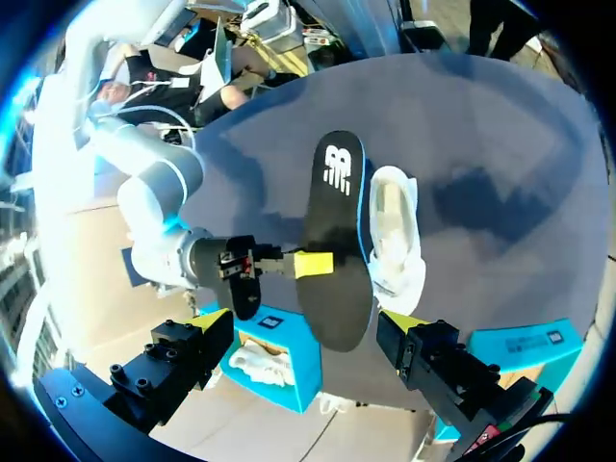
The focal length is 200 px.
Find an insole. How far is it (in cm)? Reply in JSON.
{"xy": [337, 231], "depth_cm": 20.9}
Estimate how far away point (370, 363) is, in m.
0.456
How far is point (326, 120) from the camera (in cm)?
41.2
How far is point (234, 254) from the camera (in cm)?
20.9
